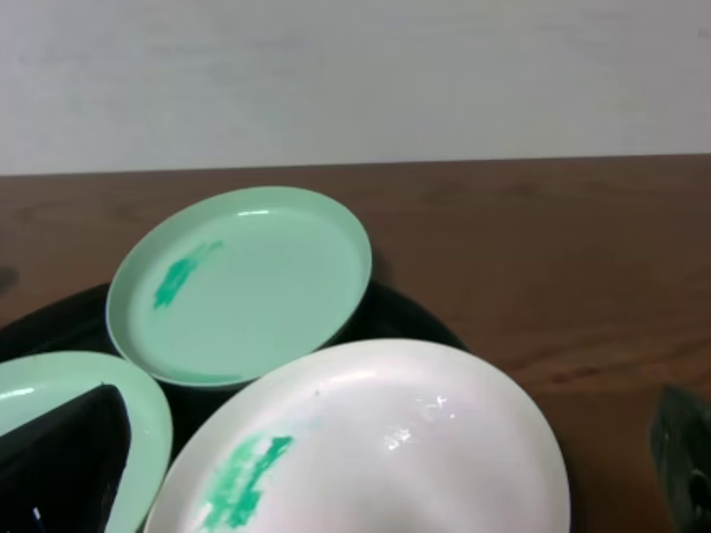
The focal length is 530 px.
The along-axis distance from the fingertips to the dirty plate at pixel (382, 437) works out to 0.132 m.
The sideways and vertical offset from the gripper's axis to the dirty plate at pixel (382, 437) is 0.000 m right and 0.134 m down.
